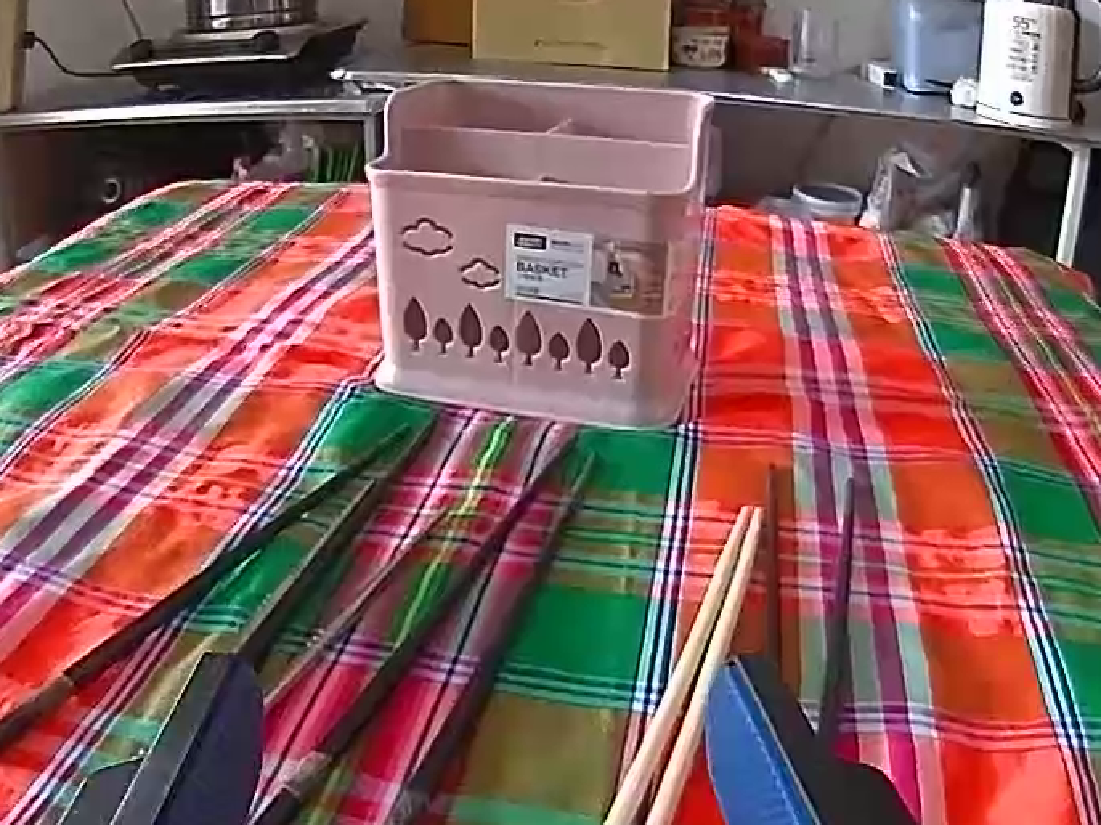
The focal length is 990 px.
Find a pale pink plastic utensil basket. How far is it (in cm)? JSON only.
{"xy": [543, 217], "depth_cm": 41.3}
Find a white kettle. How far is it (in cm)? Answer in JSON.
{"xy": [1032, 29], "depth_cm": 112.0}
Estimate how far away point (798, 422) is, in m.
0.436
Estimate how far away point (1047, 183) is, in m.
1.455
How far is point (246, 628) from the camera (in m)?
0.314
